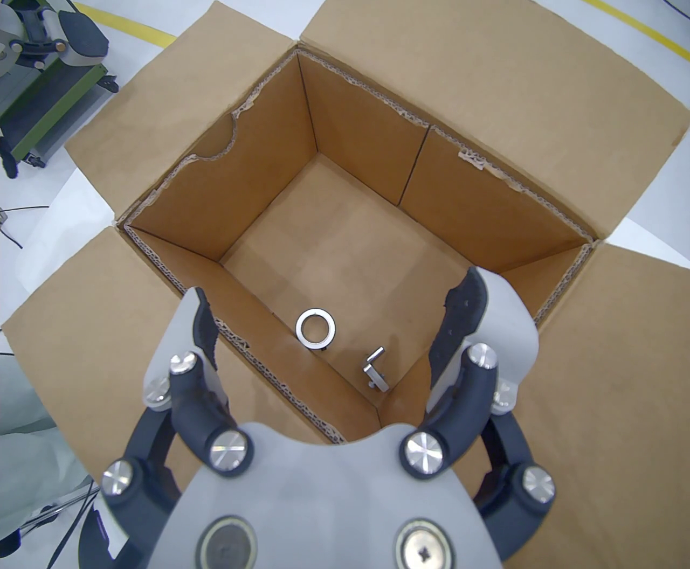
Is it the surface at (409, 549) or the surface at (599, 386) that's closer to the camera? The surface at (409, 549)
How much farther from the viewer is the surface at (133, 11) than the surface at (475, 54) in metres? About 1.203 m
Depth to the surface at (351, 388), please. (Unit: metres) About 0.306 m
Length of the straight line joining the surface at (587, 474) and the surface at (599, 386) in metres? About 0.047 m
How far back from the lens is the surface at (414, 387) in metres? About 0.262 m
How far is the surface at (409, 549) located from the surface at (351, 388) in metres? About 0.276 m
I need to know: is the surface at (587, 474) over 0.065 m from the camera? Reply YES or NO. YES
